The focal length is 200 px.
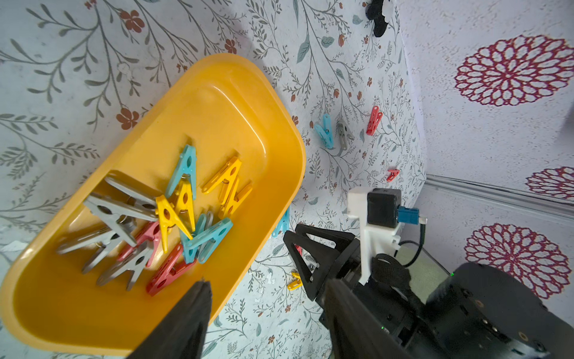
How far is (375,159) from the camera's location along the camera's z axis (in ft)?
1.63

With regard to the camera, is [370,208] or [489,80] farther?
[489,80]

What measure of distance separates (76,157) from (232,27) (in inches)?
7.40

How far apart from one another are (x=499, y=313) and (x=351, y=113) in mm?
325

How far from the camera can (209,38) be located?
0.21m

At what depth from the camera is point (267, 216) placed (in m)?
0.24

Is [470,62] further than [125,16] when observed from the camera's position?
Yes

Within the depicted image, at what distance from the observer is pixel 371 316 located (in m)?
0.07

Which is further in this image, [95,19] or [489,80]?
[489,80]

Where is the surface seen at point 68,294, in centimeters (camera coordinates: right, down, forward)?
(-16.3, 8.7, 15.9)

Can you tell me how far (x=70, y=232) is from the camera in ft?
0.56

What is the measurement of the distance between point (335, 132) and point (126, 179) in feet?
1.07

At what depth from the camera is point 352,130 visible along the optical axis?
405mm

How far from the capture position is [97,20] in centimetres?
15.5

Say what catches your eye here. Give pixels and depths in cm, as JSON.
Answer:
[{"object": "yellow-orange storage box", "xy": [217, 108], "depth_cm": 22.2}]

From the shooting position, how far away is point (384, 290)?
0.668 ft

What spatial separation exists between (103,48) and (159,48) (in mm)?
41

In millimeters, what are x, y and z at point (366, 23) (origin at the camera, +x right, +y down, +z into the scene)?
(169, -260, 358)
